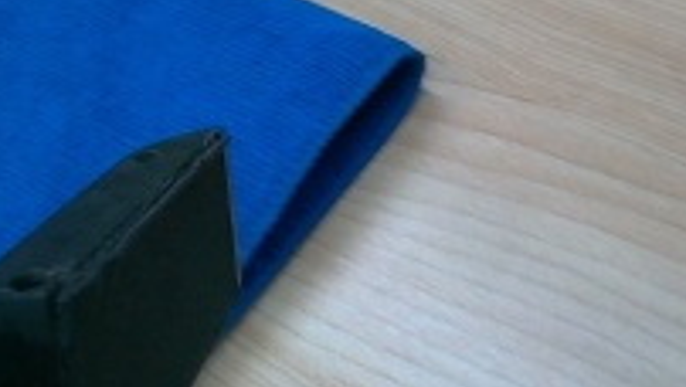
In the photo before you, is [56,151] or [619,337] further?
[56,151]

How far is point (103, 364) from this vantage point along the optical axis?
0.073 metres

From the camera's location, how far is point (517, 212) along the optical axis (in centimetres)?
17.8

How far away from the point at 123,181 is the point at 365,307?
0.100m

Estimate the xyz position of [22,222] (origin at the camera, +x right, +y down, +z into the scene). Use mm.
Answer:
(-75, 6, 193)

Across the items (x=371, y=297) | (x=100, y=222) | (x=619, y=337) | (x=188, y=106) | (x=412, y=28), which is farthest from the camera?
(x=412, y=28)

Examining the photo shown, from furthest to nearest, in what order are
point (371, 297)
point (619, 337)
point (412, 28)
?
point (412, 28) → point (371, 297) → point (619, 337)

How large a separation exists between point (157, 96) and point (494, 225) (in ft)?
0.311

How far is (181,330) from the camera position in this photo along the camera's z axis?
0.280 feet

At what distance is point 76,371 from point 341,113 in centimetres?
12.0

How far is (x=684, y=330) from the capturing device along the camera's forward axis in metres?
0.151

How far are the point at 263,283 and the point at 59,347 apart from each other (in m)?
0.117

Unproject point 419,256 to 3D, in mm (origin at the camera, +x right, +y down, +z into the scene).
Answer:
(19, 15, 179)

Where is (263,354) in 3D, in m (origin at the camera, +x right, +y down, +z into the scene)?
(-0.017, 0.036, 0.178)

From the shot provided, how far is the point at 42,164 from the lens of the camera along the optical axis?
20.2 centimetres

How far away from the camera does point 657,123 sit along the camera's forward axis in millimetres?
179

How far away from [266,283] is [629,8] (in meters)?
0.126

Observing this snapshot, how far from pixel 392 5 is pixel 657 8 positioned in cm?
8.1

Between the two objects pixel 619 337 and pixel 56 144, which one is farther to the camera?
pixel 56 144

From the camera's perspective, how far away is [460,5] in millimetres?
220

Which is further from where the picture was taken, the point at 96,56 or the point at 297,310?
the point at 96,56

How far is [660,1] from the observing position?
199 millimetres

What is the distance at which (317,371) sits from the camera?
6.78 inches
